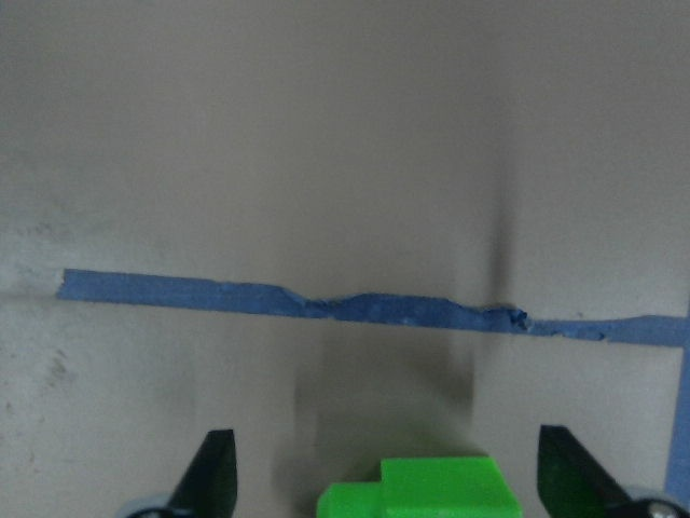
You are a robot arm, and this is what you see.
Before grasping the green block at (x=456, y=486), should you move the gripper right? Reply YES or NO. YES.
